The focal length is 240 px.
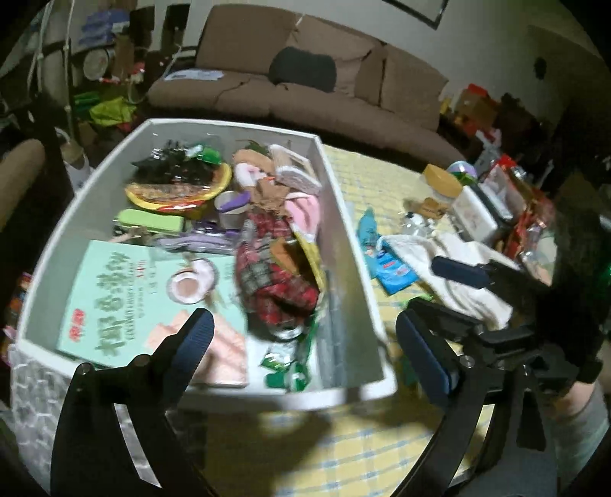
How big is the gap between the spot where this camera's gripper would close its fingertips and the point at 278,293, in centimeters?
5.1

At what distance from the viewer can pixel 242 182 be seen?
0.273 metres

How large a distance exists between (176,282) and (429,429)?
1.158ft

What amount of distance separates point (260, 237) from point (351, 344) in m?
0.138

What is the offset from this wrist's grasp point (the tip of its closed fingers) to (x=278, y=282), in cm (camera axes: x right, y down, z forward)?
(-1.9, -0.7, 5.0)

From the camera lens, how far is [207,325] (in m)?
0.105

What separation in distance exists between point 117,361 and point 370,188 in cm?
55.1

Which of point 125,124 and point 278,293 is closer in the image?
point 278,293

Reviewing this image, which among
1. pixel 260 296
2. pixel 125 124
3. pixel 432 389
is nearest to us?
pixel 432 389

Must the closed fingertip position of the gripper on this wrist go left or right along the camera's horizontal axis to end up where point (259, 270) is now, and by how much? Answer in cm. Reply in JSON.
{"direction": "left", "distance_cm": 3.3}

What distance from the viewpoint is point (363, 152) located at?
1110 mm

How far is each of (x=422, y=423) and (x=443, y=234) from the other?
321 mm

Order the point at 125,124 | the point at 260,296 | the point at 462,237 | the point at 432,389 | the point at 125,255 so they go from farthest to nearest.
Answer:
the point at 125,124, the point at 462,237, the point at 125,255, the point at 260,296, the point at 432,389

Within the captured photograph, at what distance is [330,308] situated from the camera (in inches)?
9.92

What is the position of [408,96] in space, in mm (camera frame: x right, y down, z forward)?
(733, -1057, 1296)

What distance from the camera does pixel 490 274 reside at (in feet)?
0.499

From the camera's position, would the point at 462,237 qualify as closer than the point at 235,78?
Yes

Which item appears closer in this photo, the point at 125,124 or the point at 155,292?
the point at 155,292

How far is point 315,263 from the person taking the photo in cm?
21.9

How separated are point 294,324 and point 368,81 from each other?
1.640 m

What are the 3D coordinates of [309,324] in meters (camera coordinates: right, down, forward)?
(0.005, 0.074, 0.215)

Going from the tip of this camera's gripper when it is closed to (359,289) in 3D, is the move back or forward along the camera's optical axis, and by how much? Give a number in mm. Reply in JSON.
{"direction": "forward", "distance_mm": 78}

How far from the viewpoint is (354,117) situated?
1.001 meters

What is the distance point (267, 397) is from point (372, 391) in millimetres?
75

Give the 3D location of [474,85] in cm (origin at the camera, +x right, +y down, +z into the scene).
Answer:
(158.2, -149.2, 135.5)

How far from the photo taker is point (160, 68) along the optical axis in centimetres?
73.7

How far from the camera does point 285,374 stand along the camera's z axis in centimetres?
20.8
